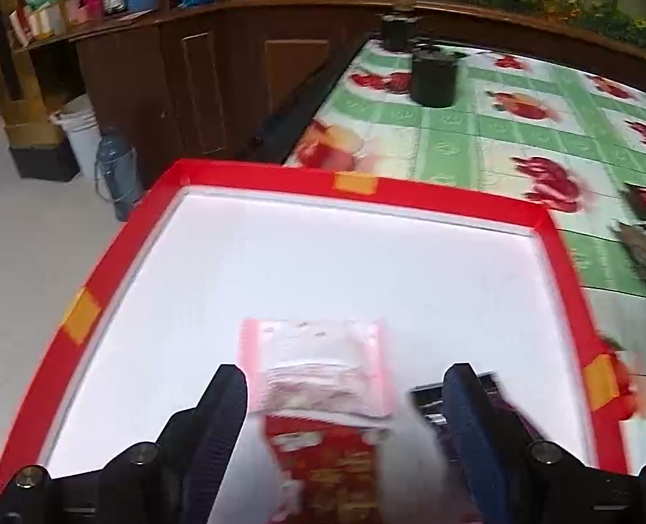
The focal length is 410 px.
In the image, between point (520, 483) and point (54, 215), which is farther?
point (54, 215)

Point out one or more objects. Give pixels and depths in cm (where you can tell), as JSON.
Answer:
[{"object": "red packet", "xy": [328, 504]}, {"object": "black cup", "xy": [435, 75], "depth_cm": 41.0}, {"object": "pink-and-white packet", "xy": [318, 364], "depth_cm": 17.6}, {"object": "dark purple packet", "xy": [435, 400]}, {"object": "red-rimmed white tray", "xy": [350, 185], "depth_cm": 26.8}]

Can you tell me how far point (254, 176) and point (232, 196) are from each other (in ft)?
0.076

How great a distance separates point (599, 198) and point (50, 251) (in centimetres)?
174.9

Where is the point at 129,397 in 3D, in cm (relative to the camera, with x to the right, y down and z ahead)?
(-9.4, 6.5, 17.7)

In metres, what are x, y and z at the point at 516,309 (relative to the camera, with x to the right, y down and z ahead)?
(0.111, 0.027, 0.219)

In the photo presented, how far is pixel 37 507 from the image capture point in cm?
5.4

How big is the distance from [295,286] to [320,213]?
6.5 cm

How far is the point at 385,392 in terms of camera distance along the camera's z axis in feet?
0.580

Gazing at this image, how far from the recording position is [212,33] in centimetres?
125.6

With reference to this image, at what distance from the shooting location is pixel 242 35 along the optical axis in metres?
1.279

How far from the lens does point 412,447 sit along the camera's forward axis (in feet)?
0.524

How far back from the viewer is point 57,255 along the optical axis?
4.599ft

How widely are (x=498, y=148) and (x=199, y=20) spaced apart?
1.256 metres

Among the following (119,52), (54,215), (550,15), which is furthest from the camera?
(54,215)

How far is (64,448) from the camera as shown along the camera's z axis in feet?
0.502

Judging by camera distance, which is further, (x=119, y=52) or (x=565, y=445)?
(x=119, y=52)

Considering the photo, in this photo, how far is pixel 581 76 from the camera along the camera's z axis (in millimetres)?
569
